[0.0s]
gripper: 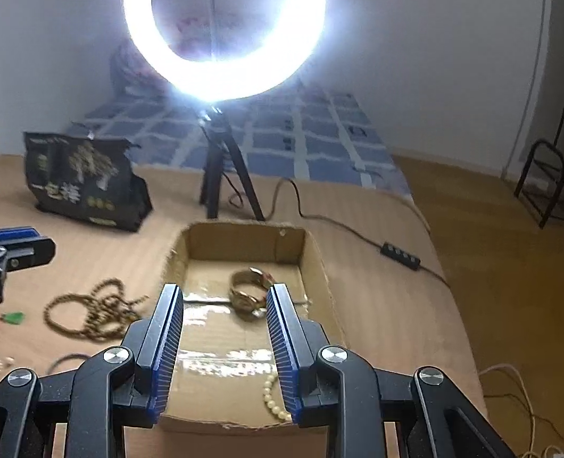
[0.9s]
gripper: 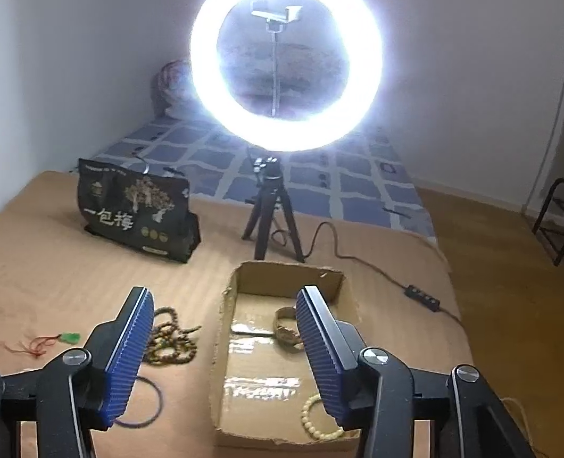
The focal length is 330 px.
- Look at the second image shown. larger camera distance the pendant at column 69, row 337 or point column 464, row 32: point column 464, row 32
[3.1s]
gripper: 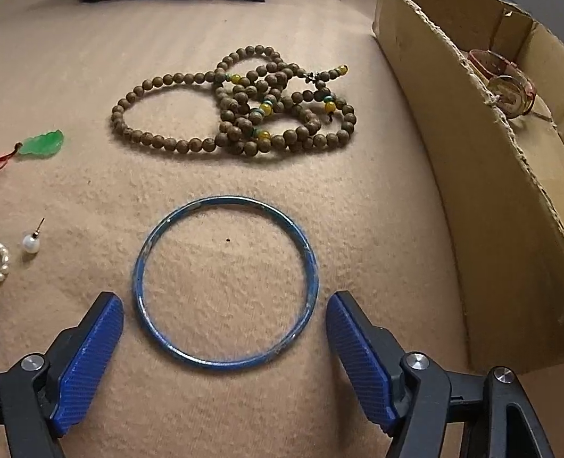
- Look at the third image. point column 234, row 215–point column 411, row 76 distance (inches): 5
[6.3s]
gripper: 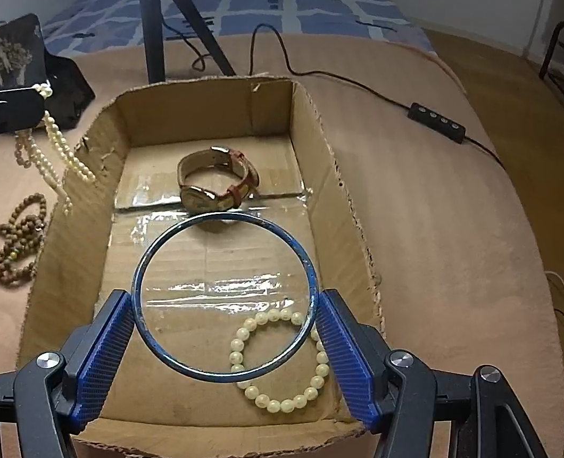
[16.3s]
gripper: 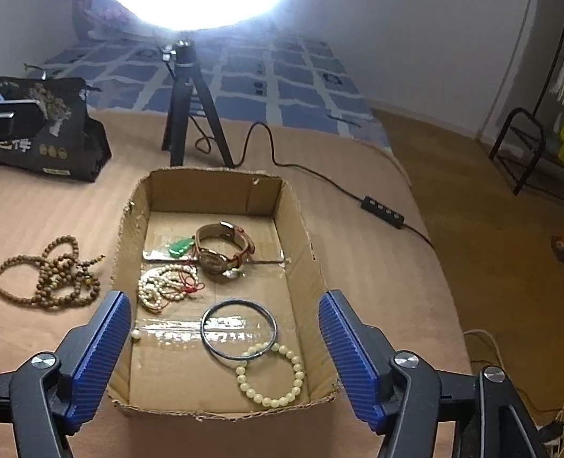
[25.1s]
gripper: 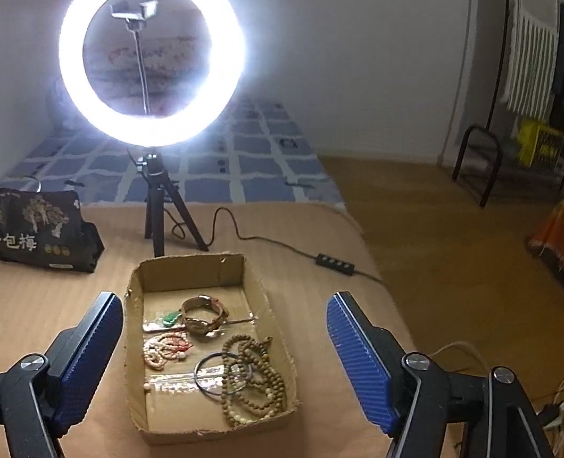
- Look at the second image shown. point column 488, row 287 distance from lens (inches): 45
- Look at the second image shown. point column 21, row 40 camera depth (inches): 19
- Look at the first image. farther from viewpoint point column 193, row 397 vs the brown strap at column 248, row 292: brown strap at column 248, row 292
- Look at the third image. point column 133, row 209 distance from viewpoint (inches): 5
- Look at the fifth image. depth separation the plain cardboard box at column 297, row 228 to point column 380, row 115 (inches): 52
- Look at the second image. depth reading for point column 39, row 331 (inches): 14
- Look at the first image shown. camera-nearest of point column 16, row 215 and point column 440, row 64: point column 16, row 215
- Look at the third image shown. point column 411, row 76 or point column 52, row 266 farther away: point column 411, row 76
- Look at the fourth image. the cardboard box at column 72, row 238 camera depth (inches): 7
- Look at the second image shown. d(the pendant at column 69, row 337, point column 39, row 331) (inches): 2
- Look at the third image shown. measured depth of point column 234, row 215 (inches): 5
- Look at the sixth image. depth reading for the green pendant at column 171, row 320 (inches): 17
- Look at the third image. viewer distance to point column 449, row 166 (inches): 5
